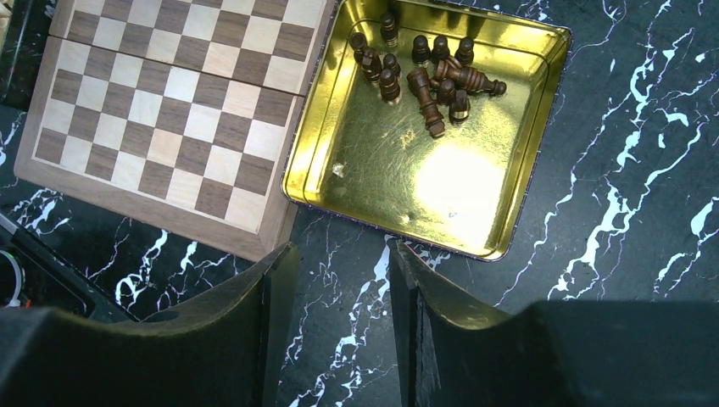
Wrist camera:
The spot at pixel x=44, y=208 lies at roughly 382 mm from the camera.
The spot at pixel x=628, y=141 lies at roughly 282 mm from the camera.
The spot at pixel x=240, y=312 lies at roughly 80 mm from the camera.
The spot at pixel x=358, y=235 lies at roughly 319 mm from the camera.
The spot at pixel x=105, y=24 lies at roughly 346 mm from the camera.
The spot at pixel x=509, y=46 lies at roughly 286 mm from the camera.
